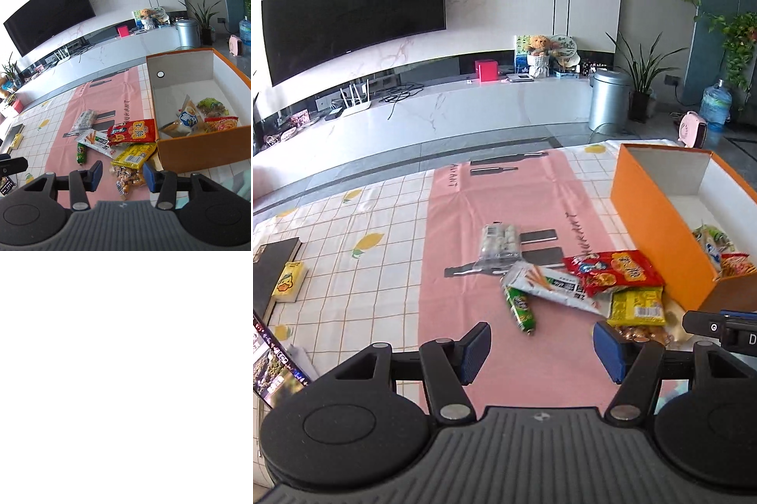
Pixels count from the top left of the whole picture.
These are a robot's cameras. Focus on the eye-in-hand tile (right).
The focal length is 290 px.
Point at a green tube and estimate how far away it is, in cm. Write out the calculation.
Pixel: (521, 308)
Edges: (511, 287), (533, 332)
Size in the image = √((533 − 511)² + (332 − 287)²) = 50 px
Real size ≈ 6.2 cm
Distance from the camera = focal length × real size ÷ size in the image = 290 × 6.2 ÷ 50 = 36.0 cm
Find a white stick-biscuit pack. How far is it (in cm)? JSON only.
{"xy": [552, 287], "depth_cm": 35.8}
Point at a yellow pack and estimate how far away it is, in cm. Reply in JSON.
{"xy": [637, 308], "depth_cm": 32.4}
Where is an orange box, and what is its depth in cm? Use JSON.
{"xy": [652, 216], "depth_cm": 37.7}
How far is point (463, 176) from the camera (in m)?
0.56
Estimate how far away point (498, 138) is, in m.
1.57
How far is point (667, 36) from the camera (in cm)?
160.1
